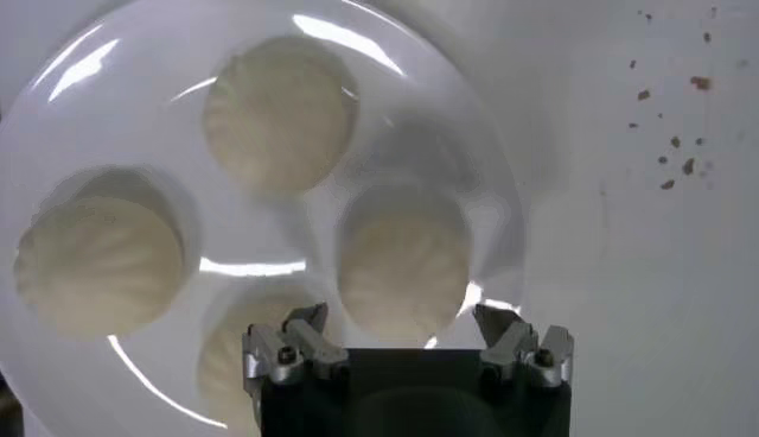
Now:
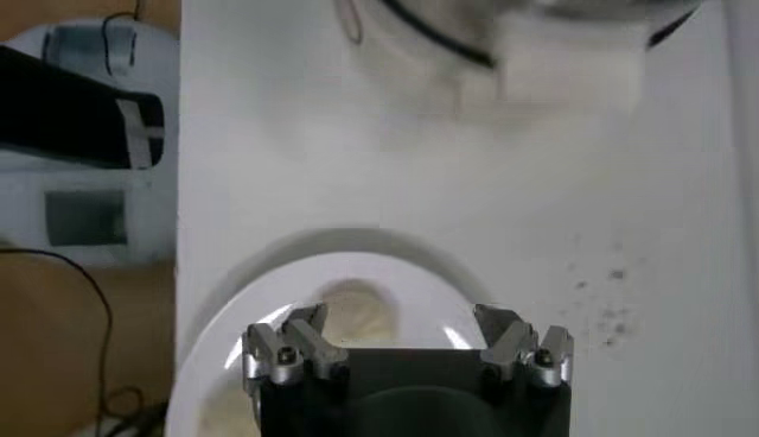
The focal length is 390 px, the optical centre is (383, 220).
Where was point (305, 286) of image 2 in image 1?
[195, 48]
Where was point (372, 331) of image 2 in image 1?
[309, 138]
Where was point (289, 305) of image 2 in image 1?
[172, 81]
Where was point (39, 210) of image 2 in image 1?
out of view
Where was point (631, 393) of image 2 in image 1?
[685, 264]
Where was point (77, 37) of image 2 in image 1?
out of view
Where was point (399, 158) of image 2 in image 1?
out of view
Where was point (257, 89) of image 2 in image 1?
out of view
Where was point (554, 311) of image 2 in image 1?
[593, 135]
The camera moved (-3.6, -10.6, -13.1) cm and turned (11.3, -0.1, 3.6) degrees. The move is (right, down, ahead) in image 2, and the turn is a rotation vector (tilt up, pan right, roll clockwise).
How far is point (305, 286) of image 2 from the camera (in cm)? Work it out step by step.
In image 1: (195, 48)
Lens distortion: small
With the camera's turn undone = (195, 48) rotated by (-11.3, 0.1, -3.6) degrees = (200, 145)
Parallax in y = 145 − 286 = -141 px
Pixels from centre = 145 − 220 = -75 px
Depth = (focal length × move down − pixels from centre × move ahead) / parallax = (390 × (-10.6) − (-75) × (-13.1)) / (-141) = (-4134 − 982.5) / (-141) = -5116.5 / (-141) = 36.3 cm
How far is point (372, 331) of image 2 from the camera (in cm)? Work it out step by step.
In image 1: (309, 138)
Lens distortion: small
With the camera's turn undone = (309, 138) rotated by (-11.3, 0.1, -3.6) degrees = (309, 221)
Parallax in y = 221 − 331 = -110 px
Pixels from centre = 221 − 220 = 1 px
Depth = (focal length × move down − pixels from centre × move ahead) / parallax = (390 × (-10.6) − 1 × (-13.1)) / (-110) = (-4134 − (-13.1)) / (-110) = -4120.9 / (-110) = 37.5 cm
